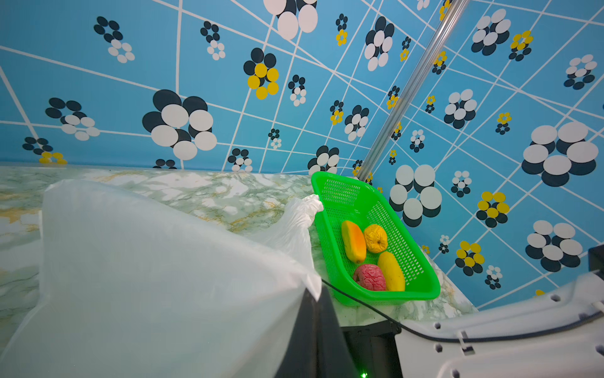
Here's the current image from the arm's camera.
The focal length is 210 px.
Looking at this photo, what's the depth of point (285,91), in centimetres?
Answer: 61.2 centimetres
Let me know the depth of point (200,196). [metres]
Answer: 0.515 metres
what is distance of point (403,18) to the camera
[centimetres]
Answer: 65.2 centimetres
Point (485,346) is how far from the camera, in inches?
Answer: 6.9 inches
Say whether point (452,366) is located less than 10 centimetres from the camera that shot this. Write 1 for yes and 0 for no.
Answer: 0
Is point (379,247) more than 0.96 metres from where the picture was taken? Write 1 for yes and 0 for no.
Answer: 0
